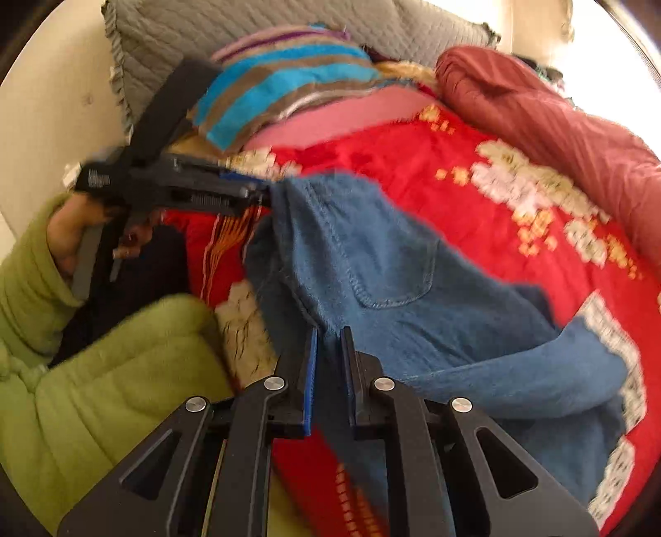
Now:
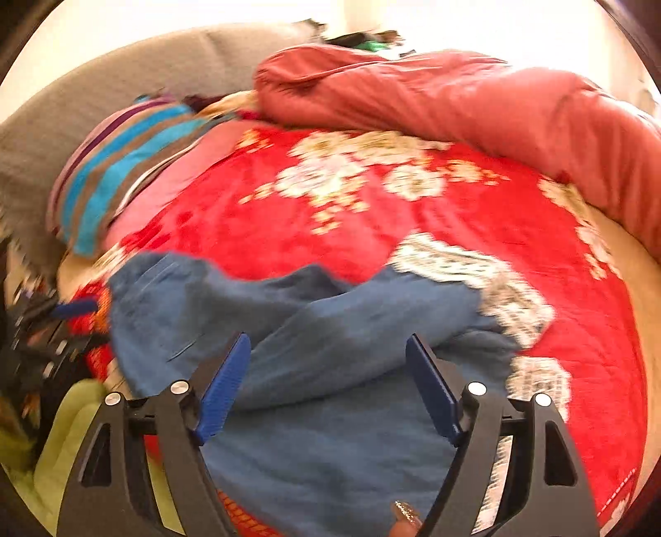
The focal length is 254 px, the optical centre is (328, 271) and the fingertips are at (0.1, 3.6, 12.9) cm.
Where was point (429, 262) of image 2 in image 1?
[603, 329]
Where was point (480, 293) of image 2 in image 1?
[627, 372]
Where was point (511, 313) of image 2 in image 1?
[629, 399]
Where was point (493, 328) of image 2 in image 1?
[620, 406]
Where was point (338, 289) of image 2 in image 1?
[552, 323]
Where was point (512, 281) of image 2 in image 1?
[638, 371]
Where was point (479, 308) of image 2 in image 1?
[621, 385]
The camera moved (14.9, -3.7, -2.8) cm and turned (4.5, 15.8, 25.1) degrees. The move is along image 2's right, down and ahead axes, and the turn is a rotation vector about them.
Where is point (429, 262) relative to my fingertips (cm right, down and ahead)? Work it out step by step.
Same point in image 1: (603, 329)
Lens distortion: too large to triangulate
Estimated depth ≈ 25.1 cm
Right of the camera ≈ 10.6 cm
Down from the camera ≈ -0.9 cm
From the fingertips = (right, down, depth) − fingertips = (10.6, -0.9, 25.1) − (0.1, 3.6, 12.9) = (10.5, -4.5, 12.2) cm
Would the fingertips close on that exact spot? no
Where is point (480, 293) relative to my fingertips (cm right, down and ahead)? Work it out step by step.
Same point in image 1: (627, 372)
Lens distortion: too large to triangulate
Estimated depth ≈ 20.1 cm
Right of the camera ≈ 13.8 cm
Down from the camera ≈ 2.0 cm
From the fingertips = (right, down, depth) − fingertips = (13.8, 2.0, 20.1) − (0.1, 3.6, 12.9) = (13.7, -1.6, 7.2) cm
Would the fingertips close on that exact spot? no
